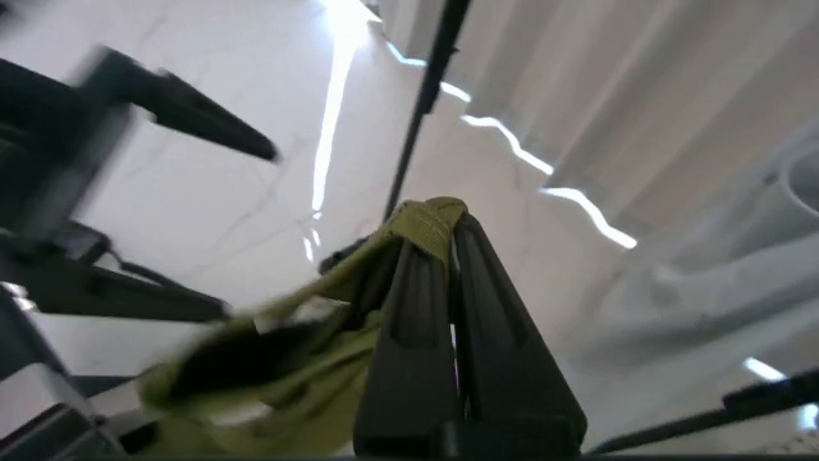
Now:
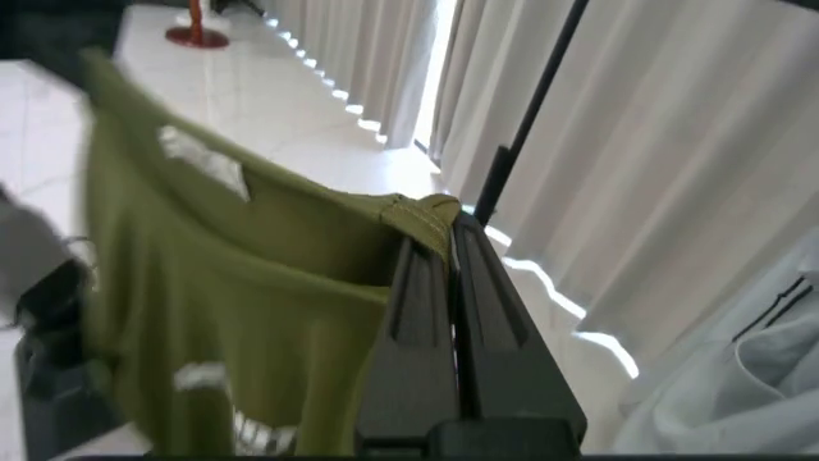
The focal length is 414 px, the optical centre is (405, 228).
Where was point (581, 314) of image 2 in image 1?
[548, 170]
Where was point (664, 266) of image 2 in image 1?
[640, 109]
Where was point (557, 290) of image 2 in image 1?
[522, 147]
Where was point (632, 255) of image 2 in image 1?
[606, 99]
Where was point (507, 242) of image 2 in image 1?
[466, 98]
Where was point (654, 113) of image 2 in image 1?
out of view
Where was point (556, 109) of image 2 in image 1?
out of view
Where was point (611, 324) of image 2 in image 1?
[578, 178]
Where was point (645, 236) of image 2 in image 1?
[622, 75]
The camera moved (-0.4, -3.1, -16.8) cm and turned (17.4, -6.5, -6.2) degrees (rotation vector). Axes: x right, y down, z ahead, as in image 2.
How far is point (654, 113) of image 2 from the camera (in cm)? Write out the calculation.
Match in image 1: out of view, so can't triangulate
Depth by eye ~ 122.5 cm
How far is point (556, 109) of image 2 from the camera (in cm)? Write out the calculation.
Match in image 1: out of view, so can't triangulate
Depth by eye ~ 148.9 cm
